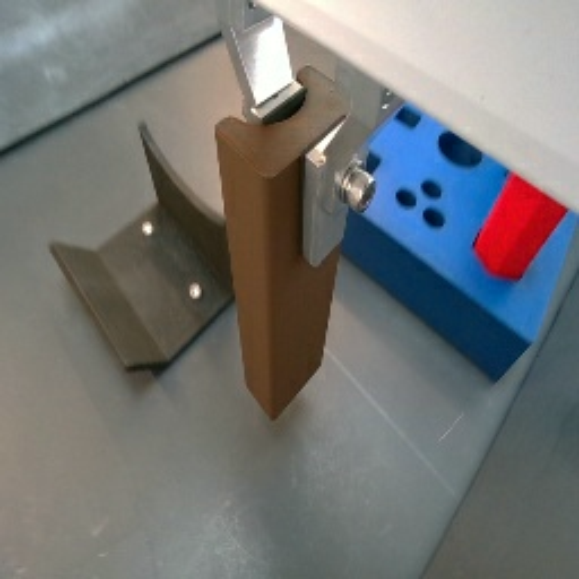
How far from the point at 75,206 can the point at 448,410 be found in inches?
14.89

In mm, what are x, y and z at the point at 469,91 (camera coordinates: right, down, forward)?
(35, -28, 66)

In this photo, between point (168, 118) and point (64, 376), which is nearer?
point (64, 376)

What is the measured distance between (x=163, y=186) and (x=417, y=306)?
9.49 inches

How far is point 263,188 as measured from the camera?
0.118 m

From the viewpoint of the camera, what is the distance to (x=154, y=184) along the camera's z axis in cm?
33.8

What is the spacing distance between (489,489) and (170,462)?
221 millimetres

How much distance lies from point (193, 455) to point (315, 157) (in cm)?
20.1

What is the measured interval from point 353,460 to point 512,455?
0.108 meters

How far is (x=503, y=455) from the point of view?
24.6 centimetres

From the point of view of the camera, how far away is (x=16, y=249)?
334 millimetres

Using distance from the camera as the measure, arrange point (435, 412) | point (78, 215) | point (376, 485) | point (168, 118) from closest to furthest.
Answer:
point (376, 485), point (435, 412), point (78, 215), point (168, 118)

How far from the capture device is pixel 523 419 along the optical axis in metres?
0.257

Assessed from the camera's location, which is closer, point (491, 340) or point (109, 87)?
point (491, 340)

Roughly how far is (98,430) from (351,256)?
0.781ft

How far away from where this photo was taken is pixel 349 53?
0.266 ft

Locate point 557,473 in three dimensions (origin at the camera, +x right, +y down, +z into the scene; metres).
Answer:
(0.171, 0.086, 0.217)

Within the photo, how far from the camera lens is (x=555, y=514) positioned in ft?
0.664

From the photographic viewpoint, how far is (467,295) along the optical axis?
0.264 meters

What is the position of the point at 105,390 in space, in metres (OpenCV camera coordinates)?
(-0.140, 0.060, 0.276)

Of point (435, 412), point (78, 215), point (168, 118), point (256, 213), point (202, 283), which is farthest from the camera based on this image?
point (168, 118)

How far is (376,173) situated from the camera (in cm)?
31.9

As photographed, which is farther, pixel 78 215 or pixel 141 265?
pixel 78 215
